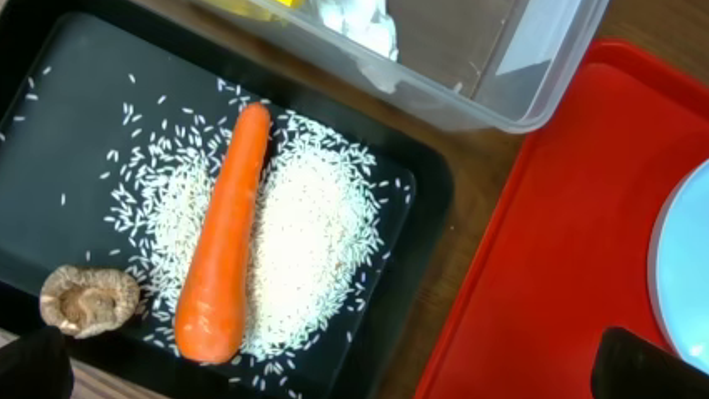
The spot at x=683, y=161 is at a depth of 40 cm.
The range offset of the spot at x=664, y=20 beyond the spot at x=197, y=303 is 10 cm.
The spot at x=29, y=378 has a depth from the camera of 8 cm.
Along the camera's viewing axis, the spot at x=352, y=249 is 35 cm out.
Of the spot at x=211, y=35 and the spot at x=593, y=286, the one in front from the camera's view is the spot at x=211, y=35.
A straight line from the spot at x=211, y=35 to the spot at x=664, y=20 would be 33 cm long.
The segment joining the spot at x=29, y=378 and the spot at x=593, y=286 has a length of 37 cm.
